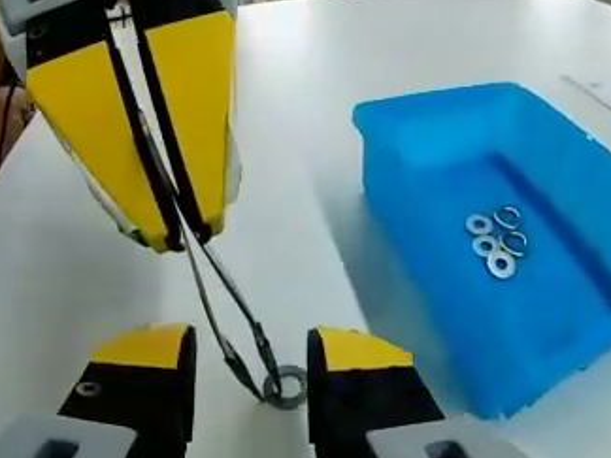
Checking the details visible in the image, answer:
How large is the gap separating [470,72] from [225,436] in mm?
375

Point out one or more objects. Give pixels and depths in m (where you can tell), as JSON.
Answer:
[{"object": "blue container", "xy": [602, 257]}, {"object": "single metal washer", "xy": [283, 392], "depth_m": 0.148}]

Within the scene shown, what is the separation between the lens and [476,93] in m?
0.22

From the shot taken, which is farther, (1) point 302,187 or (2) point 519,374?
(1) point 302,187

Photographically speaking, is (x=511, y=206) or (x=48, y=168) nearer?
(x=511, y=206)

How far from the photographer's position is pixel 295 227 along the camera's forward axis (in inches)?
8.49

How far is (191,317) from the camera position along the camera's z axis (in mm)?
174

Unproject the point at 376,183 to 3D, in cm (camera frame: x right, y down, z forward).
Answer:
(3.7, -2.3, 20.4)

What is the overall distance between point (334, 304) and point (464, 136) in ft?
0.44

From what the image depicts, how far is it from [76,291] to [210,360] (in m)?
0.08

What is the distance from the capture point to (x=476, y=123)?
0.23 m

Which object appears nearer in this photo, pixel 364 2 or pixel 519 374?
pixel 519 374

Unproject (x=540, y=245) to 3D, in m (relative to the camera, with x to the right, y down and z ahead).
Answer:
(0.126, 0.015, 0.188)

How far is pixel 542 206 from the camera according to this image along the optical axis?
0.682ft

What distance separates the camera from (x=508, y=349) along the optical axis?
0.354 ft

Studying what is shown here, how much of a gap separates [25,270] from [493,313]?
0.755 feet

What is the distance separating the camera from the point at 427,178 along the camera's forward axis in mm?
234

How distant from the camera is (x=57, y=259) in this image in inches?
7.76
